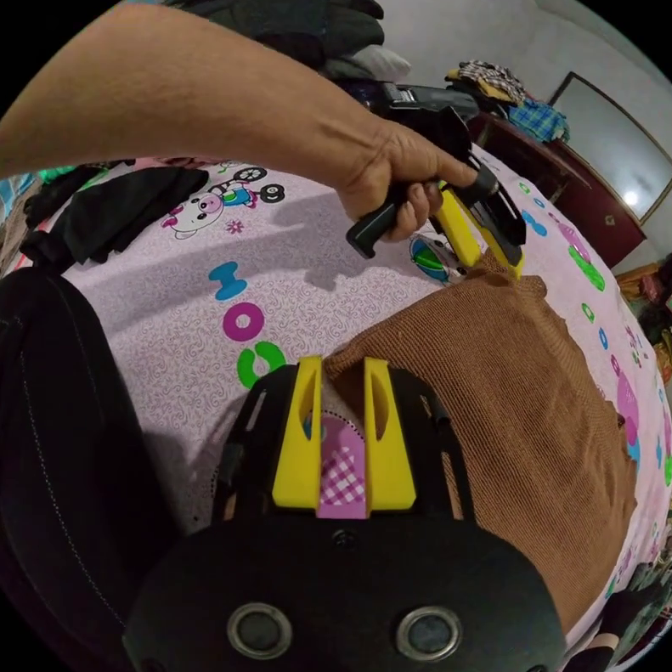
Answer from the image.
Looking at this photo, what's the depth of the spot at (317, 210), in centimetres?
29 cm
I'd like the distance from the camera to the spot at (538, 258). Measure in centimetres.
34 cm
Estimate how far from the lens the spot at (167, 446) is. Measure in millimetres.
156 mm
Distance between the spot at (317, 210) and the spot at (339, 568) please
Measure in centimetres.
33 cm
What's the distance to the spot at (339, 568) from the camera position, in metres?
0.04 m
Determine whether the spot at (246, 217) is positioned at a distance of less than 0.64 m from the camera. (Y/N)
Y
